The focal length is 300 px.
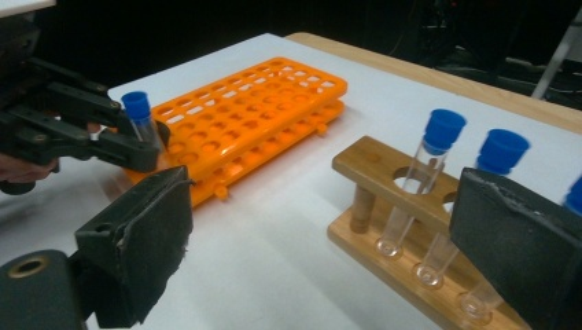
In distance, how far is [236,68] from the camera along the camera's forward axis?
0.502m

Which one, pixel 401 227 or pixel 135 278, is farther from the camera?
pixel 401 227

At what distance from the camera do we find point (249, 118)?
0.292 m

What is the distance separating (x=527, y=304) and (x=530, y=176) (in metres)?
0.277

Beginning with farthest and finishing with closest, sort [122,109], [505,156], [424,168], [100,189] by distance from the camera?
1. [100,189]
2. [122,109]
3. [424,168]
4. [505,156]

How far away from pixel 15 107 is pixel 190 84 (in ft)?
0.945

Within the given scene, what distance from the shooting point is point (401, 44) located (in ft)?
4.933

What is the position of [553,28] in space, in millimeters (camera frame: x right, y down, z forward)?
(1442, -745, 1626)

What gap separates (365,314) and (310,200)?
0.107m

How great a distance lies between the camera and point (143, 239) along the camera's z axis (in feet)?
0.214

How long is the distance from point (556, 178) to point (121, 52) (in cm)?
113.3

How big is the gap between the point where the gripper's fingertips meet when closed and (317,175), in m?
0.186

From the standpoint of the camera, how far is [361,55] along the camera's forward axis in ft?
1.831

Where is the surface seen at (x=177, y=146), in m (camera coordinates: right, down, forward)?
(-0.102, -0.016, 0.269)

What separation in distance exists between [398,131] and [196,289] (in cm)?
26.5

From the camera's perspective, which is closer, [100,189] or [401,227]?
[401,227]

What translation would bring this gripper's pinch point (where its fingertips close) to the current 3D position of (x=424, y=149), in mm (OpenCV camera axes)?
(60, -14, 40)

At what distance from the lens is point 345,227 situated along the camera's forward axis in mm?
231

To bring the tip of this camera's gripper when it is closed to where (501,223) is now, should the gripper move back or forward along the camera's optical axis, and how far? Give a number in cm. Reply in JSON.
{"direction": "back", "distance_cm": 4.1}

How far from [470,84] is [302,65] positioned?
27.5 centimetres

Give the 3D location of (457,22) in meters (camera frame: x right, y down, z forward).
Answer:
(1.023, -0.865, 1.808)

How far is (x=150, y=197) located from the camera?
0.071 metres

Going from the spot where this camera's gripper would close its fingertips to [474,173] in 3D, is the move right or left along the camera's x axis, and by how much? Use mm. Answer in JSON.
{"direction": "right", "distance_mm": 42}

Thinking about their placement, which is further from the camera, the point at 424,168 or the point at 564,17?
the point at 564,17

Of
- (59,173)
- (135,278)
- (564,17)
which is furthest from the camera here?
(564,17)

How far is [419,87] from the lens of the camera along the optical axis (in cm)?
42.0

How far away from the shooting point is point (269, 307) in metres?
0.203
